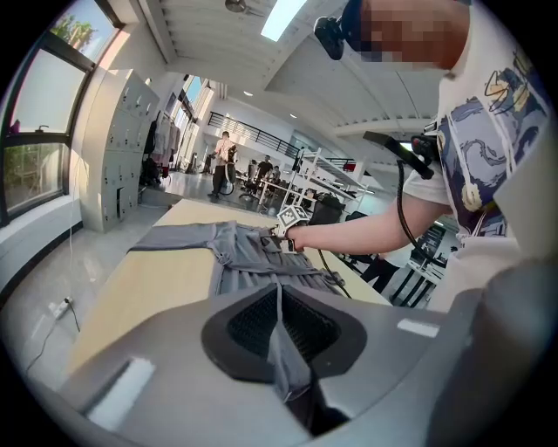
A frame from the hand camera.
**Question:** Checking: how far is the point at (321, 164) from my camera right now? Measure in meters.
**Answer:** It's roughly 2.742 meters from the lens.

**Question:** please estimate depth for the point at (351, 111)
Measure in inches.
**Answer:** Estimated at 72.5 inches.

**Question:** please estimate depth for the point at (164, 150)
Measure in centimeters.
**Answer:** That's 205.5 centimeters.

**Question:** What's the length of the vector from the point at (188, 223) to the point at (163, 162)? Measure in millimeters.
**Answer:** Somewhere around 3072 millimeters.

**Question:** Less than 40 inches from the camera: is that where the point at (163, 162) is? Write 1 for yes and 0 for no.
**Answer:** 0

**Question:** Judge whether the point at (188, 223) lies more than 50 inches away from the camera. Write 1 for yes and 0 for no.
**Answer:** 0

